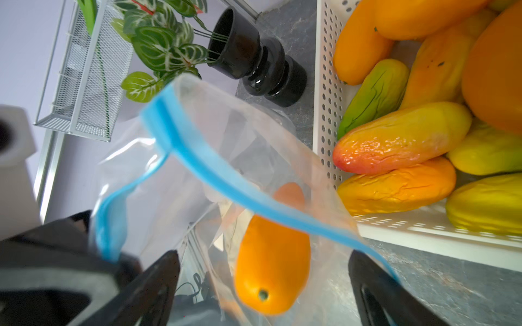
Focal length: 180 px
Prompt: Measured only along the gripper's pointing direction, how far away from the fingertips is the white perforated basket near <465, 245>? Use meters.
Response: 0.029 meters

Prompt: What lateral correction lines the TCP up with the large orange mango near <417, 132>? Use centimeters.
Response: Right by 13.3 centimeters

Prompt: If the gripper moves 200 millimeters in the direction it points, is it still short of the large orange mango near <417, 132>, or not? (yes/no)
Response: No

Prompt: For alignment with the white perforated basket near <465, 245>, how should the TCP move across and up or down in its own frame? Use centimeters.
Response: Right by 14.3 centimeters and down by 2.1 centimeters

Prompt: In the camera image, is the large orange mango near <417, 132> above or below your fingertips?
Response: Above

